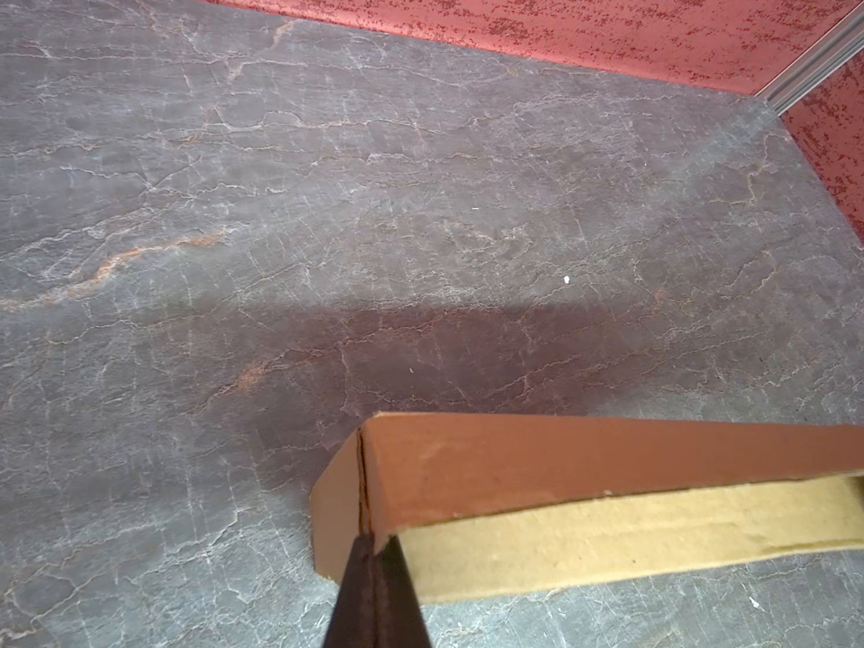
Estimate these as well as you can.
<question>How far across, left or right, is the box at (521, 505) from the jaws?
[A] 4 cm to the left [B] 4 cm to the right</question>
<answer>[B] 4 cm to the right</answer>
<question>Range to the box at (521, 505)?
[A] 10 cm [B] 6 cm [C] 16 cm</question>
<answer>[A] 10 cm</answer>
